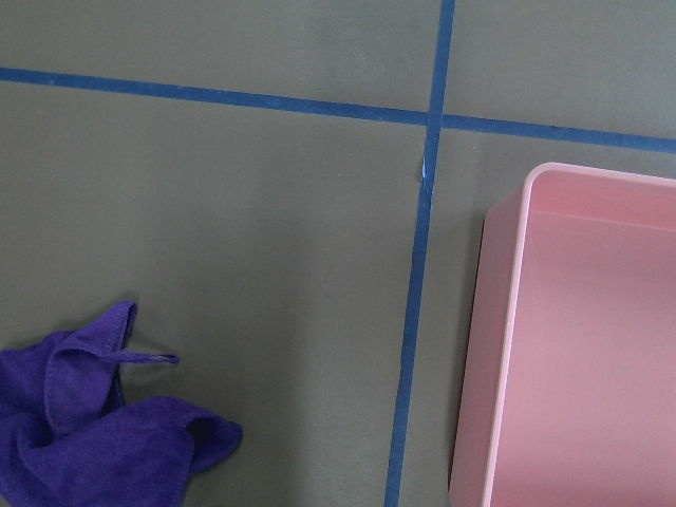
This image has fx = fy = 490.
Prompt: Camera distance of the spot at 311,440?
1. 35.8 centimeters 2. 25.2 centimeters 3. 50.8 centimeters 4. 72.0 centimeters
Response: 1

Prompt: how far is it the spot at 311,440 to the spot at 314,301
1. 22.0 centimeters 2. 10.2 centimeters 3. 47.7 centimeters 4. 103.1 centimeters
Response: 2

Prompt: i need the depth for the spot at 32,293
1. 36.2 centimeters 2. 71.6 centimeters
Response: 1

